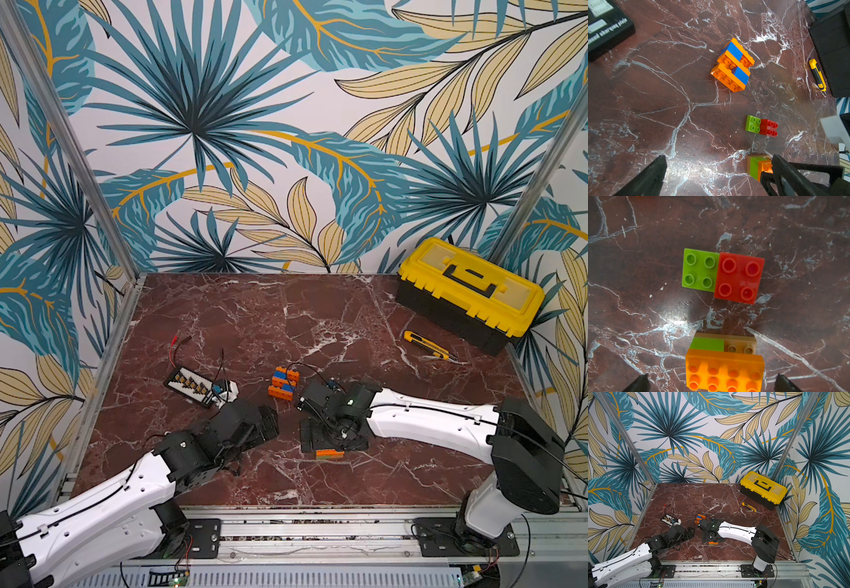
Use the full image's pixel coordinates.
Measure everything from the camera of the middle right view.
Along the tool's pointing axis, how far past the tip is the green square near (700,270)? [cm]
5.3 centimeters

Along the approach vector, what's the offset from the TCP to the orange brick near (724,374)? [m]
0.007 meters

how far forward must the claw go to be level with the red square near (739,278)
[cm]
3.2 centimeters

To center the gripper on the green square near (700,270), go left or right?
Left

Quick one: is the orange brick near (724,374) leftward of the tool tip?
Nope

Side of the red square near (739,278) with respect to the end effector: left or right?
Right

